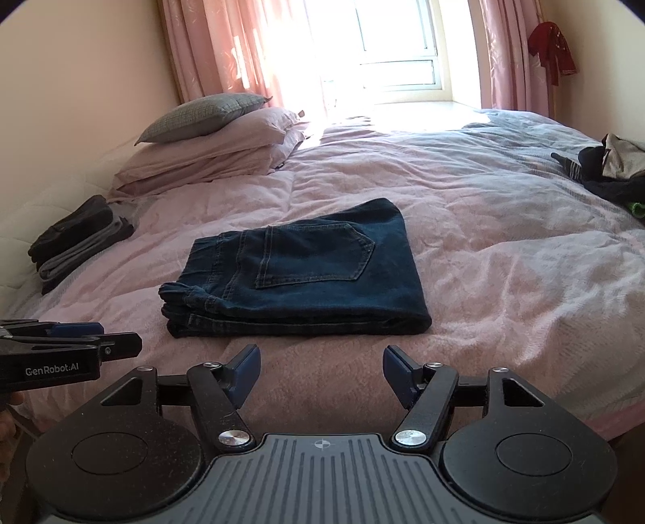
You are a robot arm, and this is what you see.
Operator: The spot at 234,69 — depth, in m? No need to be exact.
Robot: 1.53
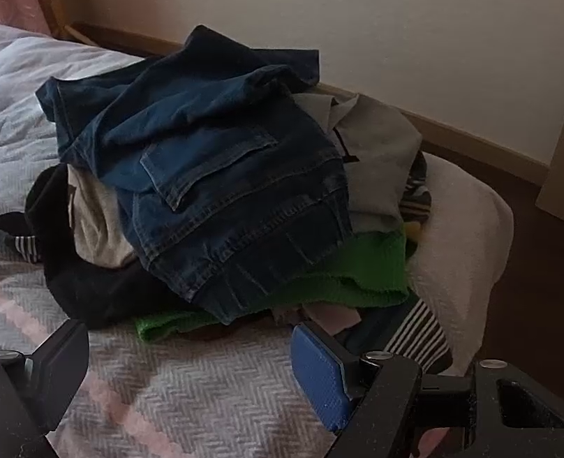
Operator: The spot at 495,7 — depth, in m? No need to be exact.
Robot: 1.26
